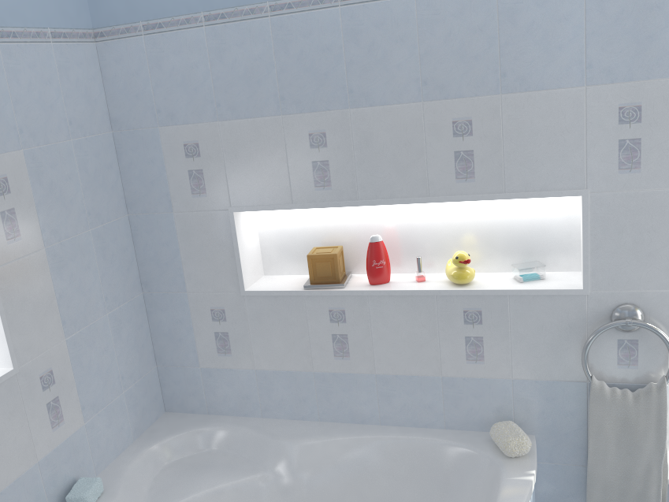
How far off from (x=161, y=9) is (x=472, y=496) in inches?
81.5

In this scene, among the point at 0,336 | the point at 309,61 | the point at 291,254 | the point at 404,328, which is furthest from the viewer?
the point at 291,254

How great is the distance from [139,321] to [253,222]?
63 cm

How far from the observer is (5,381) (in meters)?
2.15

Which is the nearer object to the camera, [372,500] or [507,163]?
[507,163]

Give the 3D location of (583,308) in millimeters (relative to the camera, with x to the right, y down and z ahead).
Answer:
(838, 194, 2374)

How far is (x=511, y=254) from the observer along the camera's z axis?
2.59 metres

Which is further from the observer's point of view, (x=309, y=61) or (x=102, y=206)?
(x=102, y=206)

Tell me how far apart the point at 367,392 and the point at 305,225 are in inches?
27.6

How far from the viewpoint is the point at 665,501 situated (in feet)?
7.97

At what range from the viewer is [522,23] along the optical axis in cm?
219

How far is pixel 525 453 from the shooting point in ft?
7.90

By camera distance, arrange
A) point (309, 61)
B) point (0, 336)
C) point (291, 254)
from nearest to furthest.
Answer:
point (0, 336)
point (309, 61)
point (291, 254)

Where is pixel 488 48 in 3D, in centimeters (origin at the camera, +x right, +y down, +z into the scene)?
(48, -64, 224)

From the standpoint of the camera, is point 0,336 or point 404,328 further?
point 404,328

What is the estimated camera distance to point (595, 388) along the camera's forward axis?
7.77 ft

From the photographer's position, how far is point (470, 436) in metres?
2.58

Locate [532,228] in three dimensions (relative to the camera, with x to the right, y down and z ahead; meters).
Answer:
(0.71, -0.08, 2.54)

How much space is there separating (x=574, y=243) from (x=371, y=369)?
2.86 ft

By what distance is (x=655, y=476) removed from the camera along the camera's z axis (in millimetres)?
2375

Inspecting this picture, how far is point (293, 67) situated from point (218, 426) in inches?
57.8

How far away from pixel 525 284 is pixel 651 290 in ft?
1.30

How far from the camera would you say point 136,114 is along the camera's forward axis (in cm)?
267
